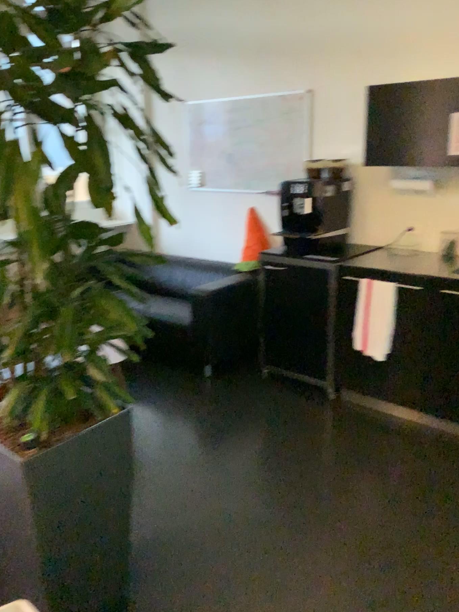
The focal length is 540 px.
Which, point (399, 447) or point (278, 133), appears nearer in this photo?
point (399, 447)

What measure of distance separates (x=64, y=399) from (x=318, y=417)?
200 centimetres

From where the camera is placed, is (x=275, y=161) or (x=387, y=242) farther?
(x=275, y=161)

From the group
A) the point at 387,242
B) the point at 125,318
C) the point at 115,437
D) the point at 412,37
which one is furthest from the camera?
the point at 387,242

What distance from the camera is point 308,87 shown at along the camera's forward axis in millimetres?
3637

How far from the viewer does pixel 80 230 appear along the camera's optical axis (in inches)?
63.2

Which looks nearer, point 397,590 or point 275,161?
point 397,590

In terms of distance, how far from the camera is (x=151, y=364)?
13.2 ft

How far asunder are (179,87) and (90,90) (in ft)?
10.5

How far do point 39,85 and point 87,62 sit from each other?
0.46 ft

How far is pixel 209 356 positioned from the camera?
148 inches

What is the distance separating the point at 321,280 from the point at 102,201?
2053mm

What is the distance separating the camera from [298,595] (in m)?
1.95

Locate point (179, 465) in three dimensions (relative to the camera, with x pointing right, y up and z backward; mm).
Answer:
(-259, -821, -2768)

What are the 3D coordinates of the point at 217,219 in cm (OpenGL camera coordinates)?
(-10, 71, -442)

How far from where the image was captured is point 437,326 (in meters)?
2.84

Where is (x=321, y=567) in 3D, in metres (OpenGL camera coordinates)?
(0.35, -1.01, -2.08)

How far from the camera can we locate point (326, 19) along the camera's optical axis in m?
3.35

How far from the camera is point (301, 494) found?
253 centimetres

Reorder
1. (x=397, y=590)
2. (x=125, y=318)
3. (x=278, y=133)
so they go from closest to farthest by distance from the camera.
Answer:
(x=125, y=318)
(x=397, y=590)
(x=278, y=133)

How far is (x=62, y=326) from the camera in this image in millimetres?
1586

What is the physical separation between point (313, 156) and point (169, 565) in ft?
9.01

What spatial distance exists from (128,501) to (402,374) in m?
1.76
